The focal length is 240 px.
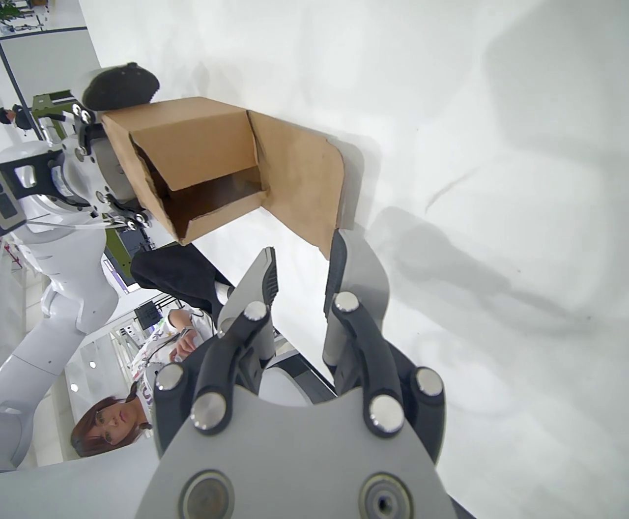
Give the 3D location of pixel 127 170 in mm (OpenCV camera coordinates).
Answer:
(-142, -63, 180)

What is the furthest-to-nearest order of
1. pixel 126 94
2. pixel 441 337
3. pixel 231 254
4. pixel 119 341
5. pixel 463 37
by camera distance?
pixel 119 341 → pixel 231 254 → pixel 126 94 → pixel 441 337 → pixel 463 37

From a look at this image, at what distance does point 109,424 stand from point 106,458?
684 mm

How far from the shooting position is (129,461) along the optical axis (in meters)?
0.323

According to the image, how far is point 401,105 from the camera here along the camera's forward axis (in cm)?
9.4

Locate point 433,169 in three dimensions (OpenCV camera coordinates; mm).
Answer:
(55, -34, 97)

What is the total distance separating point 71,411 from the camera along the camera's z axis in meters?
3.900

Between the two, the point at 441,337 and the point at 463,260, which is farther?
the point at 441,337

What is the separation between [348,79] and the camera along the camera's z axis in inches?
4.12

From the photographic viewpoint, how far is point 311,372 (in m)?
0.575

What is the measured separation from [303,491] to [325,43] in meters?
0.157

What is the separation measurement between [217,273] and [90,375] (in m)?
6.282

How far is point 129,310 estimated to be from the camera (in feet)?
16.252

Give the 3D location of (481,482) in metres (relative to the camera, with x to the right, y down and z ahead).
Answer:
(0.153, 0.202, 0.174)

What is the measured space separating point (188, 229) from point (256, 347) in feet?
0.402

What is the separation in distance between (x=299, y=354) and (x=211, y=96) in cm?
60.9

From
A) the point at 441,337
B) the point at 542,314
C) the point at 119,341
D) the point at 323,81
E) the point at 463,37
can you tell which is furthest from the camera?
the point at 119,341

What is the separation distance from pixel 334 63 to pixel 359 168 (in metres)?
0.050

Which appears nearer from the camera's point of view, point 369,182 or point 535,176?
point 535,176

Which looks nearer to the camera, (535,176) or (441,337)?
(535,176)

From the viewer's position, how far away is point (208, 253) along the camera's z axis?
0.486 m

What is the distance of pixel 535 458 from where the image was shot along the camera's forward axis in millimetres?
122

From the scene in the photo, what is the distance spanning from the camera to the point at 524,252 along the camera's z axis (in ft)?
0.279
